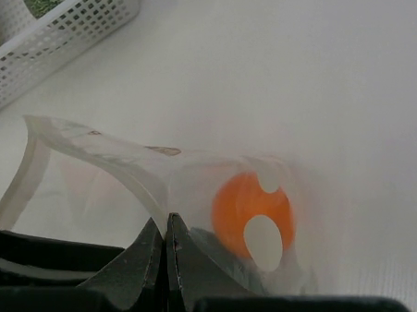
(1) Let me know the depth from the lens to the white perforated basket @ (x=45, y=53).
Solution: ~0.429 metres
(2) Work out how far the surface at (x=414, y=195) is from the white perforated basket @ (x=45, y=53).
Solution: ~0.424 metres
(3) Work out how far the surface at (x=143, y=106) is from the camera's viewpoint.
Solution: ~0.433 metres
